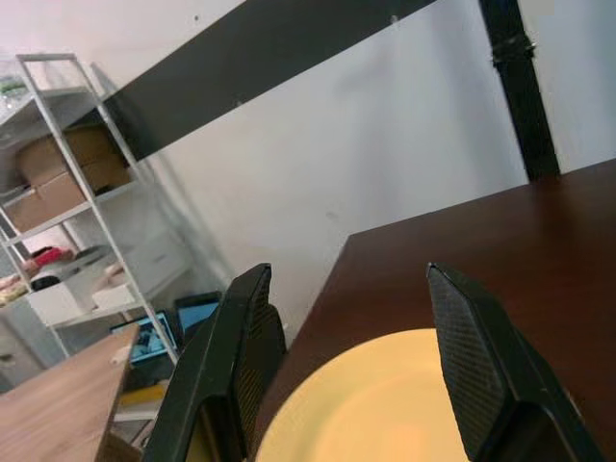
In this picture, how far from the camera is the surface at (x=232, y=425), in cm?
The surface at (x=232, y=425) sits about 6.7cm away.
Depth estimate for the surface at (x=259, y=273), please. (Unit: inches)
Around 3.7in.
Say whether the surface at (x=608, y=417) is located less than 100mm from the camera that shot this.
no
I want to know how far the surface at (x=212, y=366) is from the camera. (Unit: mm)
Roughly 67mm.
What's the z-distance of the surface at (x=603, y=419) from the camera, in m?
It's about 0.202m away.
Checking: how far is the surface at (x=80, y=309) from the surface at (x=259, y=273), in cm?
My estimate is 148.4cm.
